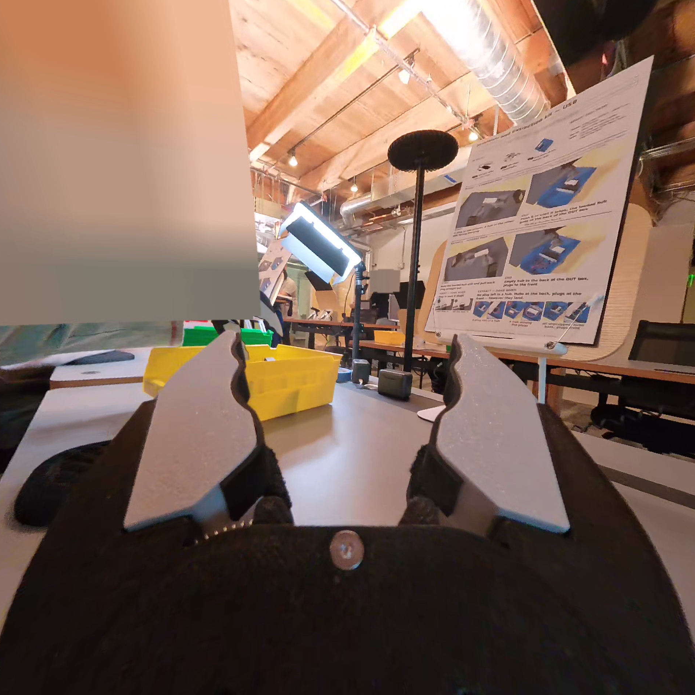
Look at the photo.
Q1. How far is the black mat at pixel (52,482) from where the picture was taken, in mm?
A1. 252 millimetres

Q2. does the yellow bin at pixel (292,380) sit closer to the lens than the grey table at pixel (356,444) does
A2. no

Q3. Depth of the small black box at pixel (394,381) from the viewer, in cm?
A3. 70 centimetres

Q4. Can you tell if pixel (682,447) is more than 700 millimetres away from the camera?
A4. yes

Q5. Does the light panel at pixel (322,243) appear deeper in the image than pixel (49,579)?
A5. yes

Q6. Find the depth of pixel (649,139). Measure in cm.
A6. 339 centimetres

